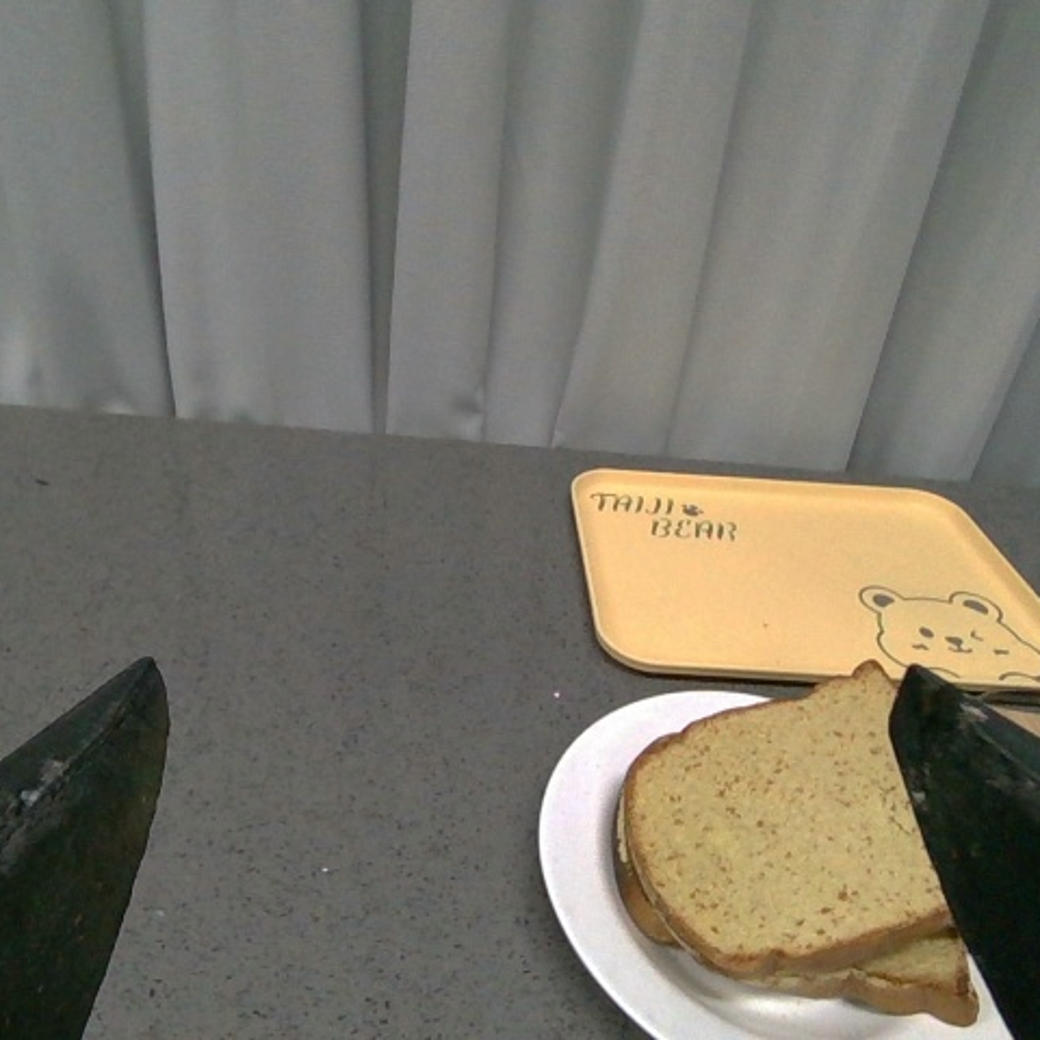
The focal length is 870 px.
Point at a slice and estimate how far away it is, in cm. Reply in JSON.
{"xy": [774, 839], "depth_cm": 34.9}
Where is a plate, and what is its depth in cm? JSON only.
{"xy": [672, 997], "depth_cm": 32.9}
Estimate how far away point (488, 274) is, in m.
0.67
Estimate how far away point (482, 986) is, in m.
0.35
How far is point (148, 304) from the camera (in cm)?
72.0
